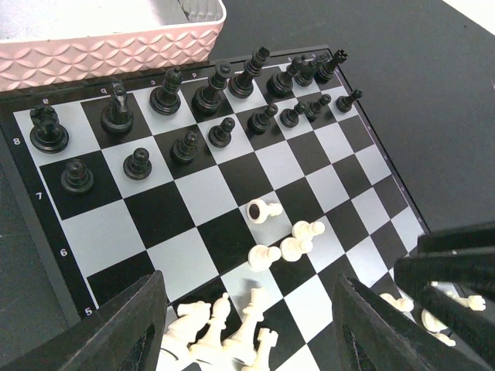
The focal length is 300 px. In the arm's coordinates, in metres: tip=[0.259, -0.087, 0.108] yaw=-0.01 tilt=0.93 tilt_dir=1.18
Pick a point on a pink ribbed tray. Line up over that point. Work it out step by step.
Pink ribbed tray: at (33, 62)
Spot straight below the gripper: (182, 299)
Offset right in the picture ≈ -0.094 m
Offset up in the picture ≈ 0.111 m
Picture right, in the arm's axes = (cos(yaw), sin(yaw)) = (cos(-0.01), sin(-0.01)) = (1.000, -0.010)
Picture up, in the arm's axes = (-sin(yaw), cos(yaw)) = (0.010, 1.000)
Move = offset right · picture right + offset up · picture up = -0.094 · (1.000, -0.010) + 0.111 · (0.010, 1.000) = (-0.093, 0.112) m
New position = tip + move = (0.259, -0.087) + (-0.093, 0.112) = (0.166, 0.025) m
Distance to move = √((-0.093)² + 0.112²) = 0.146 m
Lined up before the move (within 0.02 m)? 0.146 ≥ 0.02, so no
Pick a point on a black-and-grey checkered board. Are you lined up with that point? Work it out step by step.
Black-and-grey checkered board: at (178, 222)
Spot straight below the gripper: (182, 299)
Offset right in the picture ≈ -0.006 m
Offset up in the picture ≈ 0.043 m
Picture right, in the arm's axes = (cos(yaw), sin(yaw)) = (cos(-0.01), sin(-0.01)) = (1.000, -0.010)
Picture up, in the arm's axes = (-sin(yaw), cos(yaw)) = (0.010, 1.000)
Move = offset right · picture right + offset up · picture up = -0.006 · (1.000, -0.010) + 0.043 · (0.010, 1.000) = (-0.006, 0.043) m
New position = tip + move = (0.259, -0.087) + (-0.006, 0.043) = (0.253, -0.044) m
Distance to move = √((-0.006)² + 0.043²) = 0.043 m
Lined up (within 0.02 m)? 0.043 ≥ 0.02, so no
